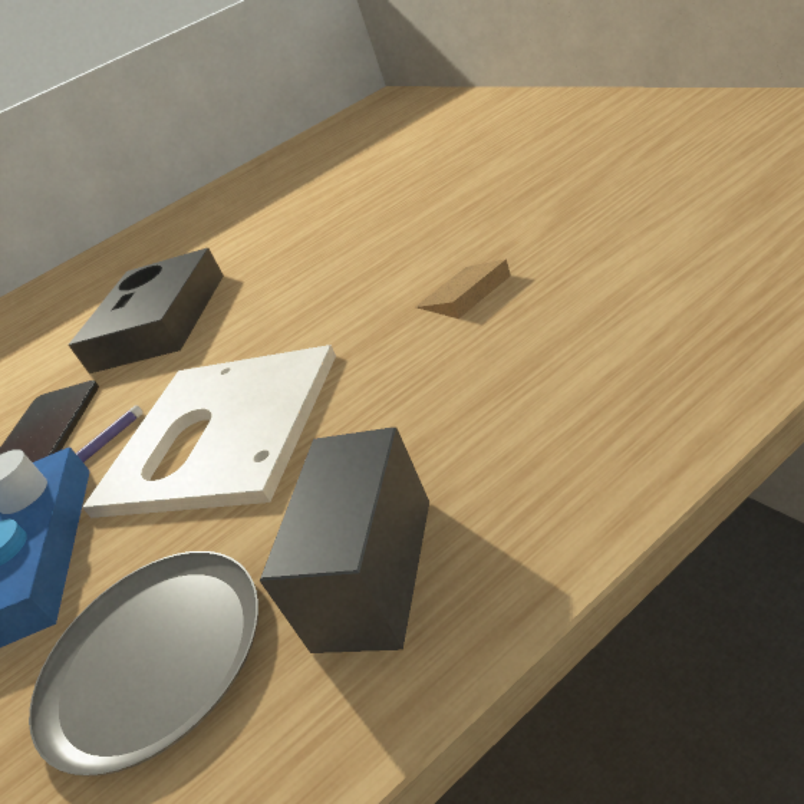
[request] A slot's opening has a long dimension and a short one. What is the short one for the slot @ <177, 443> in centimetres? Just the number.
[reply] 4.0
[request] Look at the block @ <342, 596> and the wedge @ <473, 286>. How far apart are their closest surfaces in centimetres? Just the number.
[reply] 20.3
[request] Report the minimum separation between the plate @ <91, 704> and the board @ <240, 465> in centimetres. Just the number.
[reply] 4.7
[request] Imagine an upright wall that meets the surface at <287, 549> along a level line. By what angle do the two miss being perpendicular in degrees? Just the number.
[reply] 0
